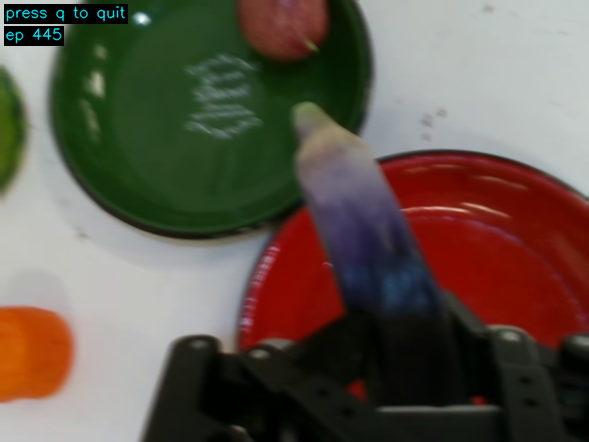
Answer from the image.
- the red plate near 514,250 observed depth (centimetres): 35.2
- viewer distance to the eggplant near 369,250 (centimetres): 17.2
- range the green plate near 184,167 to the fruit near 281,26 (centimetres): 11.8
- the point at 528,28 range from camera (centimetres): 39.4
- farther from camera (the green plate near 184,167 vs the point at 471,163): green plate near 184,167
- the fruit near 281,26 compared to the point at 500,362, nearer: point at 500,362
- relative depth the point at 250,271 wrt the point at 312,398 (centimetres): 27.3
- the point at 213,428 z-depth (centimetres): 10.3
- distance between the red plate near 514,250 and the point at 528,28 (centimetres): 16.2
